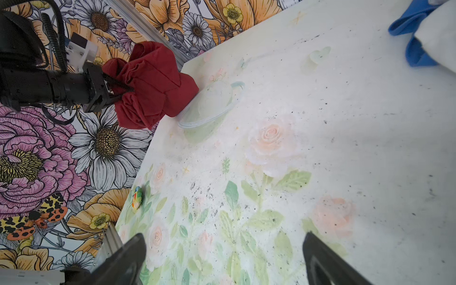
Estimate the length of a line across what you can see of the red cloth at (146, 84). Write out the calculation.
Actual size ≈ 19.1 cm
Endpoints: (114, 104), (177, 67)
Size in the image = √((177 − 114)² + (104 − 67)²) = 73 px
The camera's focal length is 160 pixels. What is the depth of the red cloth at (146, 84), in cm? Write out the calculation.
Distance = focal length × actual size ÷ size in the image = 160 × 19.1 ÷ 73 = 41.9 cm
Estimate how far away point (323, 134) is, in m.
0.238
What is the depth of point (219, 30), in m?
0.562
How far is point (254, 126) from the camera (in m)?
0.330
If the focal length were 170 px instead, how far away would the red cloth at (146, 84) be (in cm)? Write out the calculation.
Distance = focal length × actual size ÷ size in the image = 170 × 19.1 ÷ 73 = 44.5 cm
